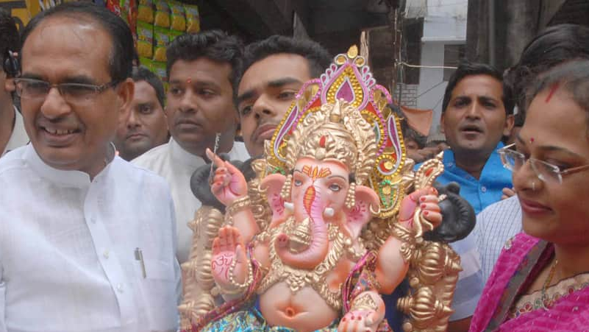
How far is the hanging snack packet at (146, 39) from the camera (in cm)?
567.6
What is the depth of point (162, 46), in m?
5.828
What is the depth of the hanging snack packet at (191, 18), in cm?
607.0
